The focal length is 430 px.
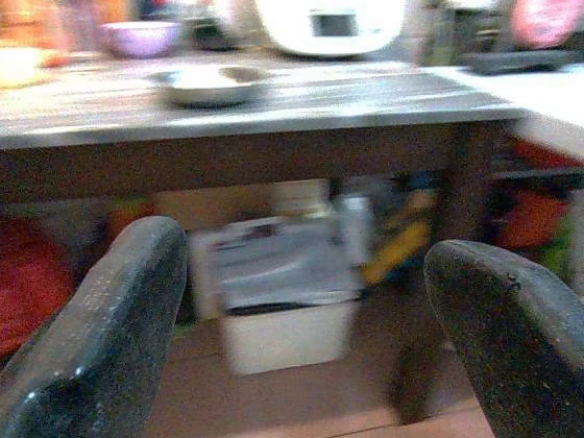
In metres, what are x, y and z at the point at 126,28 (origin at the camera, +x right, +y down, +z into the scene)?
(-0.324, -0.374, 0.815)

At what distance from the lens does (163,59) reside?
852 millimetres

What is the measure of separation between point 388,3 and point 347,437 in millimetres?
908

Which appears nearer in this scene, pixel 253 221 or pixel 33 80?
pixel 33 80

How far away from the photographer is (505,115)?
0.544 meters

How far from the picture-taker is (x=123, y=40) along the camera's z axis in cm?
82.9

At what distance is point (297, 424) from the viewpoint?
35.72 inches

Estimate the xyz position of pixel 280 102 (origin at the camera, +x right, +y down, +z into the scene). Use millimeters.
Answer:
(-16, -151, 545)

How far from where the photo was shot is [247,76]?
0.580 m

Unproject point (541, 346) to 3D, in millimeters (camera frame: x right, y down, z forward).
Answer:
(38, 20, 64)

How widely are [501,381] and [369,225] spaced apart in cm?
105.9

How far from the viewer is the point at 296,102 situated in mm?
545

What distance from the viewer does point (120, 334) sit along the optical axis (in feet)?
0.204

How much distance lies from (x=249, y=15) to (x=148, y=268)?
1059 millimetres

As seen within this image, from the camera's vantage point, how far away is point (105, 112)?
0.498m

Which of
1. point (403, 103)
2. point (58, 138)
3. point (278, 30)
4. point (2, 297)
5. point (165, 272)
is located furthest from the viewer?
point (278, 30)

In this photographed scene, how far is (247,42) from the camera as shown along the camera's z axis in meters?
1.021

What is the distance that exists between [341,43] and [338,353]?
0.718 meters

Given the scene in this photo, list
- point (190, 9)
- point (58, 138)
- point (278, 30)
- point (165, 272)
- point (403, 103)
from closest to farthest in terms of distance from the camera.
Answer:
point (165, 272)
point (58, 138)
point (403, 103)
point (278, 30)
point (190, 9)

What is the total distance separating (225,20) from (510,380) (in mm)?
1052

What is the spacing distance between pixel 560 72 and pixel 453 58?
26.6cm

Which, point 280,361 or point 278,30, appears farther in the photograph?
point 280,361
